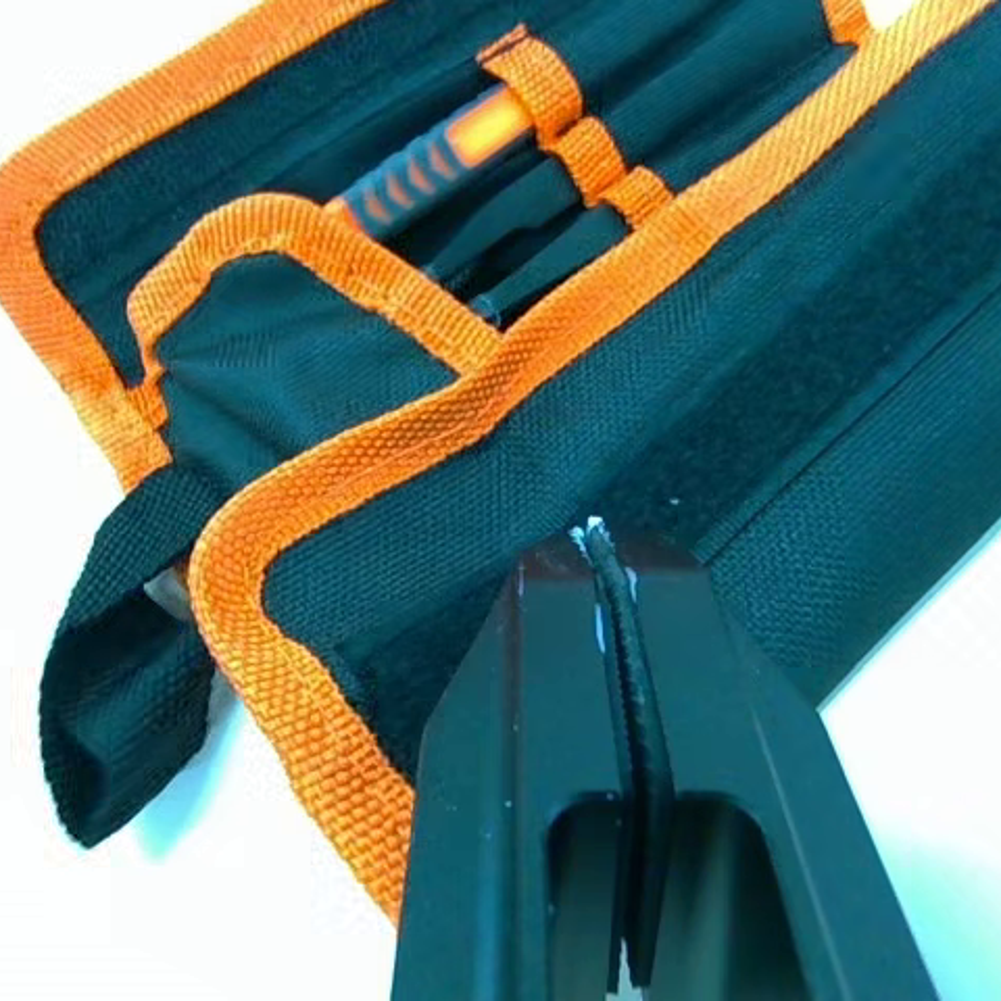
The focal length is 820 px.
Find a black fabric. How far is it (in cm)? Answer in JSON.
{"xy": [128, 672], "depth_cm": 10.6}
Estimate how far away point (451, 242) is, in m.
0.137
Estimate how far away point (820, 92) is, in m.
0.135
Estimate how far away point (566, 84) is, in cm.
13.5
